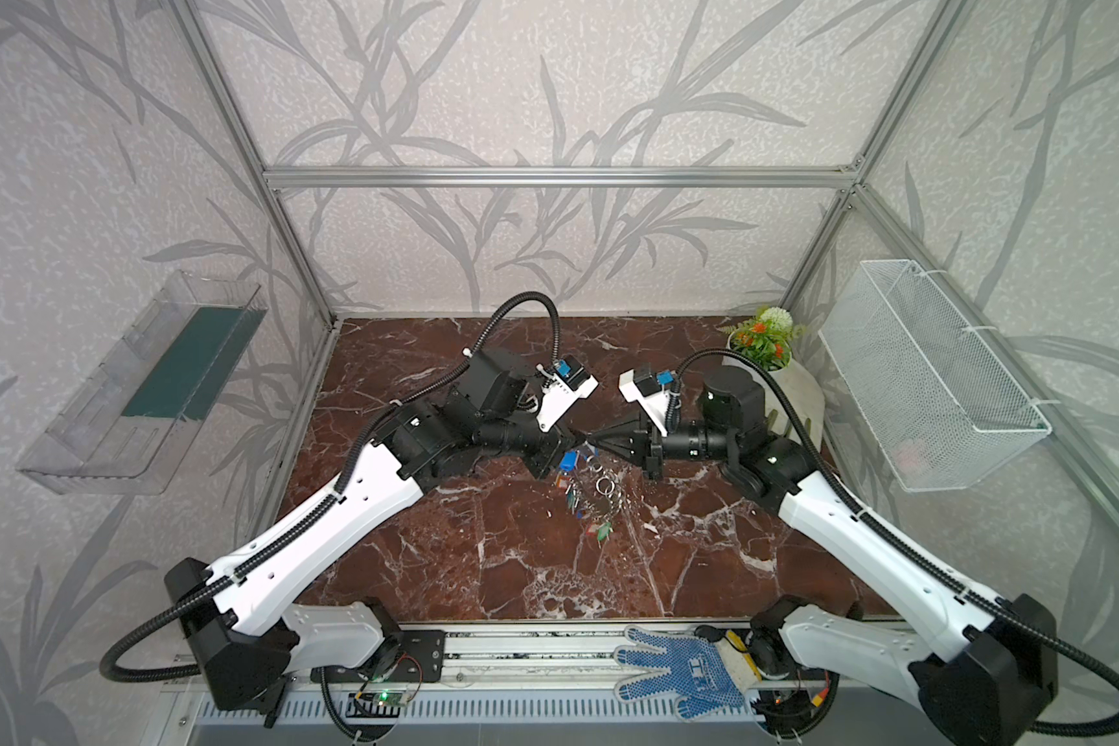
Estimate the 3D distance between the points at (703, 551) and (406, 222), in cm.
90.8
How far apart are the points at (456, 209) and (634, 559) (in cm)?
79.9
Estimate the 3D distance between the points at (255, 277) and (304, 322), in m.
0.22
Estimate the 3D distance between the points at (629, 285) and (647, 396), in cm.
67.4
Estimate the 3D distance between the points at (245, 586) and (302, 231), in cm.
88.5
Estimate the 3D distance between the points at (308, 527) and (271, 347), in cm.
75.0
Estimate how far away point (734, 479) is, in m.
0.57
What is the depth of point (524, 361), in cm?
53.3
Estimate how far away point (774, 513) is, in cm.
54.9
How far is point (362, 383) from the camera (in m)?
1.11
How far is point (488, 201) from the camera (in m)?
1.04
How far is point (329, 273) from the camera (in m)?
1.17
